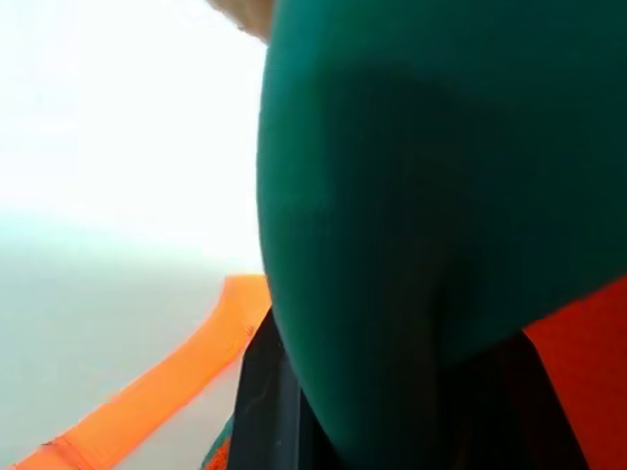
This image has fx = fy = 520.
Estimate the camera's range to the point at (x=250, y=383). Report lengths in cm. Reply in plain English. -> It's 6.5 centimetres away.
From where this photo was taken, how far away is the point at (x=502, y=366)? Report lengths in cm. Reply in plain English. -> The camera is 6.5 centimetres from the point at (x=502, y=366).
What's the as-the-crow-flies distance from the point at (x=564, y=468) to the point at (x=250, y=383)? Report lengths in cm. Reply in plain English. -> It's about 3.7 centimetres.
